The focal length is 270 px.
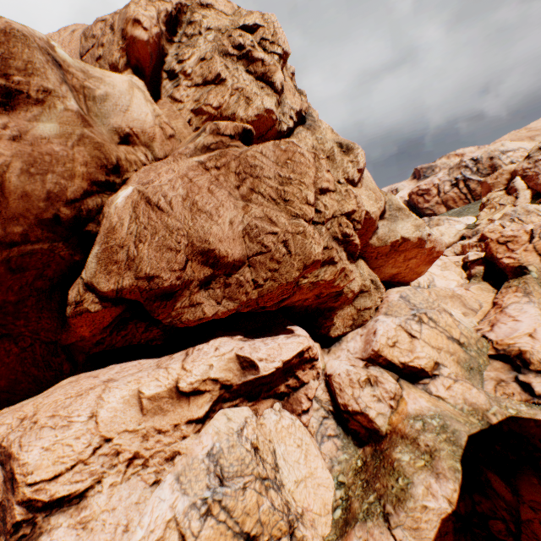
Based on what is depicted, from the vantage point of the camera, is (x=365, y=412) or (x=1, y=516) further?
(x=365, y=412)

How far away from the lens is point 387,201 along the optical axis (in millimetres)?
18922

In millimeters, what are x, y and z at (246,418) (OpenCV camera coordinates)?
(-1111, 6804, 12477)

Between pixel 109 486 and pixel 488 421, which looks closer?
pixel 109 486

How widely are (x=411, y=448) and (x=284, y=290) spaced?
947 centimetres

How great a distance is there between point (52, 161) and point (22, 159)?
94cm

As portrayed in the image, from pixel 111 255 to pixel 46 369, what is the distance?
6.77 m

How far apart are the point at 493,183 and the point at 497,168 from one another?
5655cm

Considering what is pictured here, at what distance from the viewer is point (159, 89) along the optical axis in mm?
16531

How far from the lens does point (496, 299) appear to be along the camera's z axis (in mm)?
21625

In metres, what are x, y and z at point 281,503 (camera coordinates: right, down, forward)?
(0.49, 10.02, 11.64)

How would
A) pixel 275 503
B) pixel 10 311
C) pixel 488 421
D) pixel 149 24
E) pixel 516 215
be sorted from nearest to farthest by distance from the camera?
pixel 10 311 < pixel 275 503 < pixel 488 421 < pixel 149 24 < pixel 516 215

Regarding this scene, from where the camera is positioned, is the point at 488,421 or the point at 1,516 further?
the point at 488,421

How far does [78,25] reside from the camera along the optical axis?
17.2 metres

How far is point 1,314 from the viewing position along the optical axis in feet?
32.0

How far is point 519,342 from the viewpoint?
1585cm

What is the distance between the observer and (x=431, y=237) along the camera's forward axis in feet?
61.9

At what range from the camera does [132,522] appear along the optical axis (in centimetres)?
898

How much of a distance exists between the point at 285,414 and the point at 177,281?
9.52 metres

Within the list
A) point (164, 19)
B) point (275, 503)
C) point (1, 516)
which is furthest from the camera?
point (164, 19)

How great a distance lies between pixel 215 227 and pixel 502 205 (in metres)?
39.0

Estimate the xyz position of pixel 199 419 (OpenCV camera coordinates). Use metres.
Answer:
(-2.98, 6.30, 11.42)

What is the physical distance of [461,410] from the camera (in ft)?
45.1
